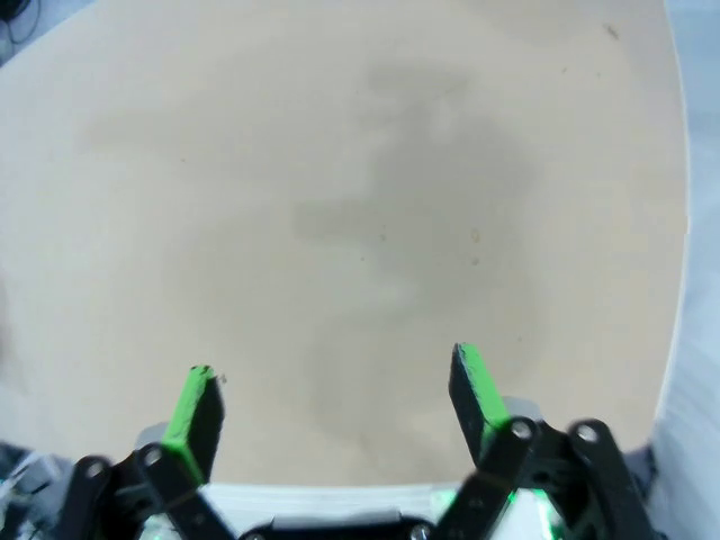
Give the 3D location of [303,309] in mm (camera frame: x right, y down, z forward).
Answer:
(-58, 32, 404)

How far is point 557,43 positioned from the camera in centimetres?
26.1

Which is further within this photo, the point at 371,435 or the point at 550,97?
the point at 371,435

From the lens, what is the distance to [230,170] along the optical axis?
1.237ft

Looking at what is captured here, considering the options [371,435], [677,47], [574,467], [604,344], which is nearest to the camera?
[574,467]

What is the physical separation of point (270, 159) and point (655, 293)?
37.5cm

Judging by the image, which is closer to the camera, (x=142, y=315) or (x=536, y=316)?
(x=536, y=316)

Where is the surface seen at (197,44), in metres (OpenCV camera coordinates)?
(-0.166, -0.236, 0.342)

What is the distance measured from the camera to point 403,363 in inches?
15.44

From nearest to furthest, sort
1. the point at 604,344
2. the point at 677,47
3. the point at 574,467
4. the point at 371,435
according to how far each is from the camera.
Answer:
the point at 574,467
the point at 677,47
the point at 604,344
the point at 371,435

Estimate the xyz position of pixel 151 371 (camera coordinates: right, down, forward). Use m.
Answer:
(-0.274, 0.122, 0.474)

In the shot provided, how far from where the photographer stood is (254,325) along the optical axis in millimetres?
429

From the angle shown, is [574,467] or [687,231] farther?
[687,231]

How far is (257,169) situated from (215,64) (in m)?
0.118

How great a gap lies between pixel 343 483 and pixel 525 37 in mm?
521

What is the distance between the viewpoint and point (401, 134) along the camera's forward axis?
323 mm

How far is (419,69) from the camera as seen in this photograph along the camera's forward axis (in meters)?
0.300

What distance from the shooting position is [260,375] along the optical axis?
17.72 inches

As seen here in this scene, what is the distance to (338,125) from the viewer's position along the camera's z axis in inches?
13.18

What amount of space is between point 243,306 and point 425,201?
0.727 ft

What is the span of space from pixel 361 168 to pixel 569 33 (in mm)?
214

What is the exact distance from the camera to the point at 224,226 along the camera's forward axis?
399 millimetres

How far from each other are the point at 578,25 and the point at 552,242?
7.33 inches
